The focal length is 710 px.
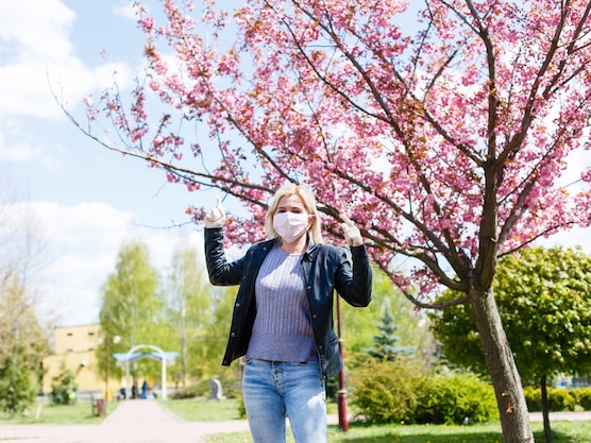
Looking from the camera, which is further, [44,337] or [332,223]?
[44,337]

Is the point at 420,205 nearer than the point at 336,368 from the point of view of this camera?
No

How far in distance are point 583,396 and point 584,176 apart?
48.2 ft

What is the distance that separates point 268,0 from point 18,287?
87.1 feet

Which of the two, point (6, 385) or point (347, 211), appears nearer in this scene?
point (347, 211)

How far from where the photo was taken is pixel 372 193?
810 centimetres

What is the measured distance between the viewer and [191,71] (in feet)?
28.8

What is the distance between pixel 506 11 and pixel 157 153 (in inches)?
170

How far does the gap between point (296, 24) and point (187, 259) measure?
43.2 m

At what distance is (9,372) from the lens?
75.6 ft

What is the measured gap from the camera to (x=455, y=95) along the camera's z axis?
849 cm

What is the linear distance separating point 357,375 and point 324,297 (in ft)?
44.2

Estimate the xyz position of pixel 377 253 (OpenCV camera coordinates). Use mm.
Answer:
(1006, 390, 8656)

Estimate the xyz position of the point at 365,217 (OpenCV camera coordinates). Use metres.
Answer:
(0.82, -0.05, 8.30)

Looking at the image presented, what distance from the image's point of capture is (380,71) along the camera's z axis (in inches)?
312

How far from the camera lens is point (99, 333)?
48618 millimetres

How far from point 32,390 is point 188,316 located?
26.5 metres

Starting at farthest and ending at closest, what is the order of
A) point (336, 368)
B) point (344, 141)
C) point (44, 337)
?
1. point (44, 337)
2. point (344, 141)
3. point (336, 368)

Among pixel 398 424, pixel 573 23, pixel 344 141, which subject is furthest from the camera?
pixel 398 424

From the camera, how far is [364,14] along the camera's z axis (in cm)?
778

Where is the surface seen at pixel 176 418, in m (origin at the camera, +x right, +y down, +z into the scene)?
(-3.46, 5.74, 20.65)

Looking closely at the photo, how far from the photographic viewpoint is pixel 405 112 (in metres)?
7.58

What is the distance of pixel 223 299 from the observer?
44.5 meters
